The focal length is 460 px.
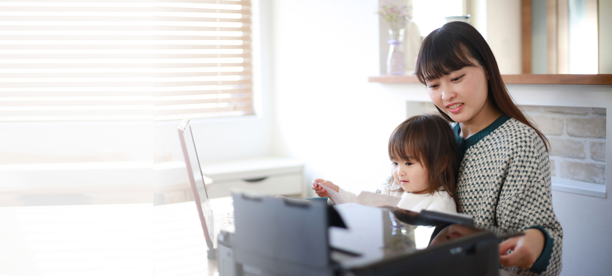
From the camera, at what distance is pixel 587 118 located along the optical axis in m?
1.40

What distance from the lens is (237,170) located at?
8.71 feet

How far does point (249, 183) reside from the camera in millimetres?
2703

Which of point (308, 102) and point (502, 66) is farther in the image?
point (308, 102)

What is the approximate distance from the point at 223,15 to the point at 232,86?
46 centimetres

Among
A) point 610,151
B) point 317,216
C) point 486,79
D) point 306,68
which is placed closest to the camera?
point 317,216

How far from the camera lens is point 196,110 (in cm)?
298

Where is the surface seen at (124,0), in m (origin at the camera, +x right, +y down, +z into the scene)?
(-1.12, -0.85, 2.82)

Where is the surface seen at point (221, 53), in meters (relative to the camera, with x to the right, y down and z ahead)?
(-0.55, -0.55, 2.98)

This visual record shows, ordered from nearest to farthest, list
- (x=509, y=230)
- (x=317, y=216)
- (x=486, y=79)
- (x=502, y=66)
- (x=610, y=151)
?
(x=317, y=216)
(x=509, y=230)
(x=486, y=79)
(x=610, y=151)
(x=502, y=66)

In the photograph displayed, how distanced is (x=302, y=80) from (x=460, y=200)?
196 cm

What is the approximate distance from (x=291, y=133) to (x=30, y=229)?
1810 mm

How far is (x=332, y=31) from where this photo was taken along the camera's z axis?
2.54 meters

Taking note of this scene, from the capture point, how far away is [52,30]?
2.87m

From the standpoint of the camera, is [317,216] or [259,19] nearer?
[317,216]

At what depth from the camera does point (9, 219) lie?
3135 millimetres

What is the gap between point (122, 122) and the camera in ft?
9.93

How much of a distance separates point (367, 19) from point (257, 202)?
76.0 inches

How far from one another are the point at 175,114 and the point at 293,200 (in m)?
2.61

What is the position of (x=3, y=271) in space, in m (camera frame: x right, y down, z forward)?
(-1.56, 0.69, 2.37)

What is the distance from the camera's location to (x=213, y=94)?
300 cm

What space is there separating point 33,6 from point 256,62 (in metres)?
1.39

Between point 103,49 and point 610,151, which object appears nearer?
point 610,151
